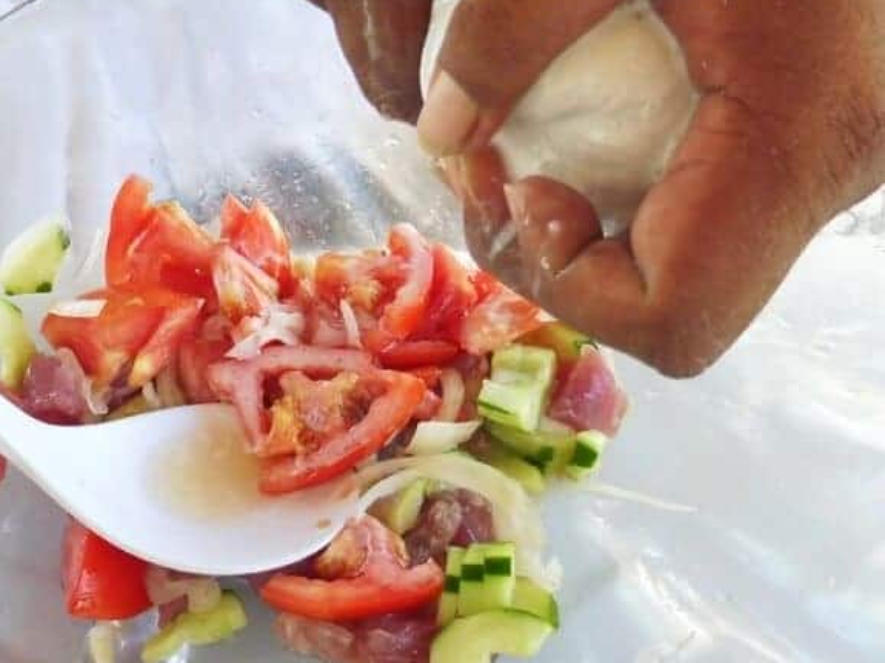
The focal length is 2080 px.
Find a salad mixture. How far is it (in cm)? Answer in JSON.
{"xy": [305, 422], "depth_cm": 58.2}
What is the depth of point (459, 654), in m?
0.544
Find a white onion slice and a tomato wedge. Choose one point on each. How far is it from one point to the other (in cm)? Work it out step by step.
White onion slice: pixel (485, 485), depth ≈ 58.7 cm
Tomato wedge: pixel (357, 579), depth ≈ 56.4 cm
Difference across the image ≈ 4.4 cm
Depth difference = 58.7 − 56.4 = 2.3 cm
Distance = √(difference across the image² + depth difference²) = √(4.4² + 2.3²) = 5.0 cm
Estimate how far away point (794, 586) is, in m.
0.567
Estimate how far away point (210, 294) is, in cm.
62.0
